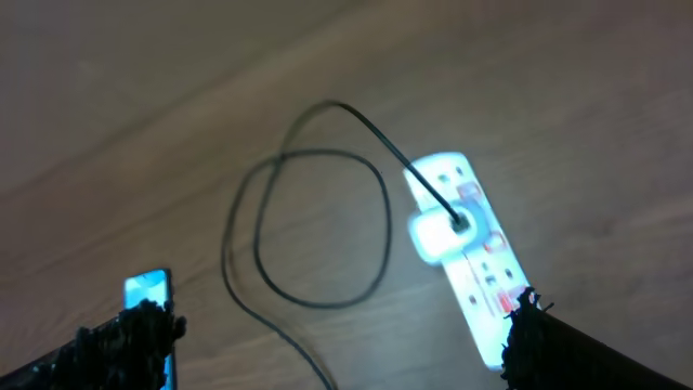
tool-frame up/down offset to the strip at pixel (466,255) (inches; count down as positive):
5
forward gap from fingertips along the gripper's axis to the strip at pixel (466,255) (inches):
8
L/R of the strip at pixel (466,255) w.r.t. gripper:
right
